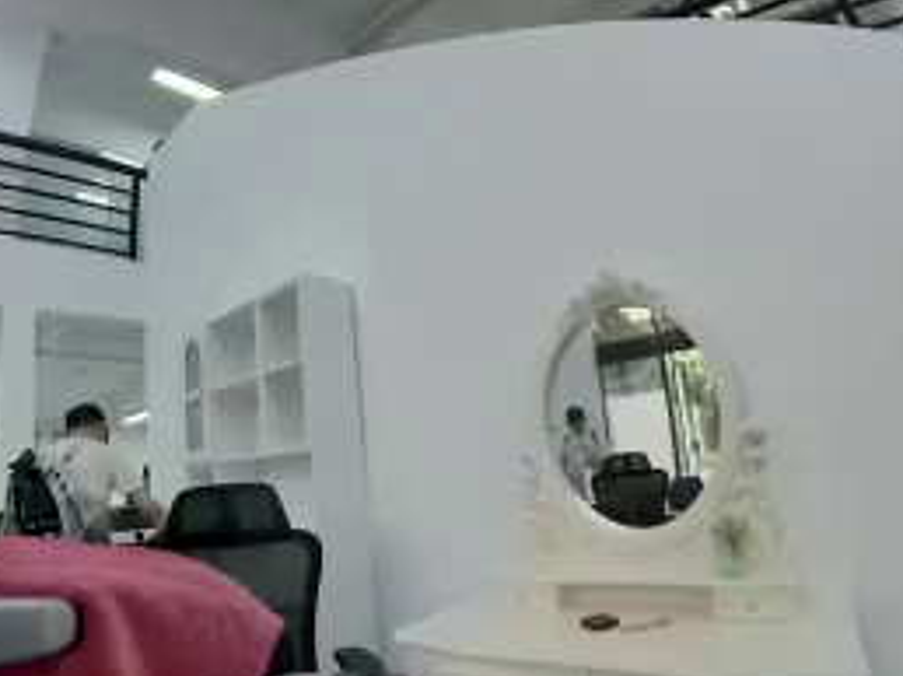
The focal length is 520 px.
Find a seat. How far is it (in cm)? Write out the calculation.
Pixel: (239, 530)
Edges: (192, 488), (314, 629)
Apparent span = sqrt((314 - 192)^2 + (629 - 488)^2) = 186 px
True span: about 55.2 cm
Distance = focal length * true span / apparent span = 520 * 55.2 / 186 = 154.3 cm
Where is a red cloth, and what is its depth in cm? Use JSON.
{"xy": [169, 632], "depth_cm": 23.5}
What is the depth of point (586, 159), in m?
1.417
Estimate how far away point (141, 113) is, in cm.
437.8
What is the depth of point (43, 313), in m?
3.129
